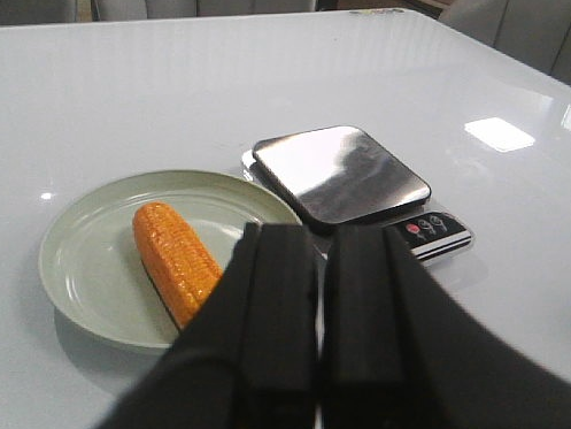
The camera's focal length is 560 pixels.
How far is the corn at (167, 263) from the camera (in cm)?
37.6
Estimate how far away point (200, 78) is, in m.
0.753
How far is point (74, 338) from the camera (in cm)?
37.2
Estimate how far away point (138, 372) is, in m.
0.358
